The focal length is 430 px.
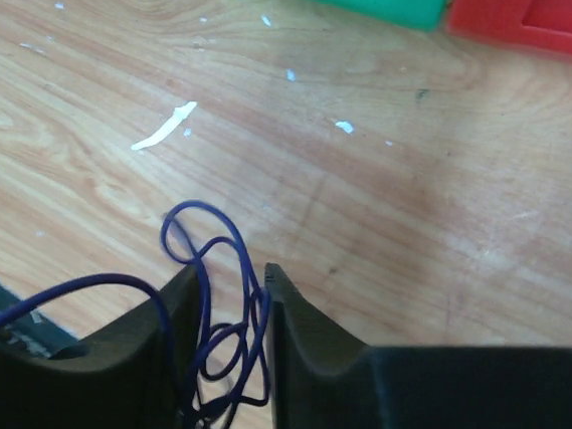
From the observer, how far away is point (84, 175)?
7.25 inches

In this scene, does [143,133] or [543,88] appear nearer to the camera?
[543,88]

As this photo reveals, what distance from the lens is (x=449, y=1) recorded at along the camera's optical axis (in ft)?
0.346

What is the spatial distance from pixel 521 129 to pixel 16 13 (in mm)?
208

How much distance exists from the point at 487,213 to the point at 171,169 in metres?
0.114

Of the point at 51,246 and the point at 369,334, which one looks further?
the point at 51,246

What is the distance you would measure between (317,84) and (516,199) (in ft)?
0.238

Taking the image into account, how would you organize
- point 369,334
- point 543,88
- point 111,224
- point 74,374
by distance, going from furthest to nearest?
point 111,224 > point 369,334 > point 543,88 > point 74,374

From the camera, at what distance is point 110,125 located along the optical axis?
0.581 ft

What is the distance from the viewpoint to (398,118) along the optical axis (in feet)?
0.471

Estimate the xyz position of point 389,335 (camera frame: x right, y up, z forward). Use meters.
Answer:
(0.036, -0.042, 0.153)

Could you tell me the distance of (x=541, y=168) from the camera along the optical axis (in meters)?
0.134

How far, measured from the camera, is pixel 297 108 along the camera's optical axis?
6.02 inches

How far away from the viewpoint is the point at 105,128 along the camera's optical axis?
7.01 inches

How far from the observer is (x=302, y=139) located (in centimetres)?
15.4

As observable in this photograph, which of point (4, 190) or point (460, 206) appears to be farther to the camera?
point (4, 190)

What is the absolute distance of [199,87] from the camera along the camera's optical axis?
6.41 inches

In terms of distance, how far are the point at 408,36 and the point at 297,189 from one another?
0.061m

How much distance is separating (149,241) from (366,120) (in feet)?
0.327

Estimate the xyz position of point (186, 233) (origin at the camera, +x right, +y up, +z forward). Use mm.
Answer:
(-40, -8, 172)

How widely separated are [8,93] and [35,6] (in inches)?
1.65

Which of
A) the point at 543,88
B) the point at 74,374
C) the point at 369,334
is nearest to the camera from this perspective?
the point at 74,374

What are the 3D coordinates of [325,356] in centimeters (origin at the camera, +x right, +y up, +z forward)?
(0.6, -2.4, 7.3)
